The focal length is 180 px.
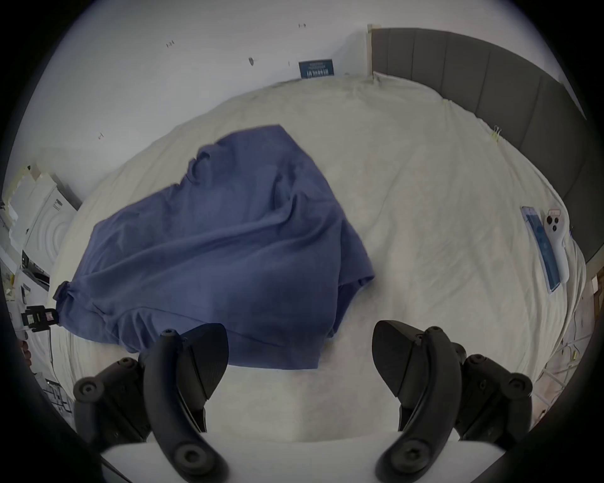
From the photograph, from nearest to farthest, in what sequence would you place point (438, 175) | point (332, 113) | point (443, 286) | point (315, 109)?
1. point (443, 286)
2. point (438, 175)
3. point (332, 113)
4. point (315, 109)

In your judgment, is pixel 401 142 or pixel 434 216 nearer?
pixel 434 216

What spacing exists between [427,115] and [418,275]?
0.384 m

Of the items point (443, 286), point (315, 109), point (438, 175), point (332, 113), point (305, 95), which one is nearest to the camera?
point (443, 286)

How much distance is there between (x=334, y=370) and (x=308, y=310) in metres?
0.061

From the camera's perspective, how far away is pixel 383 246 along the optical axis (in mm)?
153

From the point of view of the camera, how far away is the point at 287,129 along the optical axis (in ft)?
0.948

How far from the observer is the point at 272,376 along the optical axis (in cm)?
11.3

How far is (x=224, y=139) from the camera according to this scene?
8.95 inches

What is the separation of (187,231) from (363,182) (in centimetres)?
21.4

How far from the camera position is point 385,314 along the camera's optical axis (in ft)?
0.408

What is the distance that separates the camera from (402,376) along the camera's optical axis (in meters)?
0.077

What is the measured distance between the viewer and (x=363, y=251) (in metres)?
0.147

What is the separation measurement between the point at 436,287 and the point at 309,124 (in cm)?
32.2

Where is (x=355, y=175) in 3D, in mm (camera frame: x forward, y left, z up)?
(201, -64, 81)

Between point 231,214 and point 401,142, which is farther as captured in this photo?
point 401,142

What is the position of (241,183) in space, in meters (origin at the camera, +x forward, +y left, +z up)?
(0.198, 0.072, 0.069)

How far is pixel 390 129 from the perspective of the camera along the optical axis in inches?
9.75

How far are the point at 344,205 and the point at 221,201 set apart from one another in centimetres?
13.9

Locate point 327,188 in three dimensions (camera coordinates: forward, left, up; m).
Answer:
(0.189, -0.028, 0.059)

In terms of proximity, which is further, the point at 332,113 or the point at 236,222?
the point at 332,113

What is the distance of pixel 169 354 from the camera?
0.192 ft

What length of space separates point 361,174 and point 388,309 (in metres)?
0.155
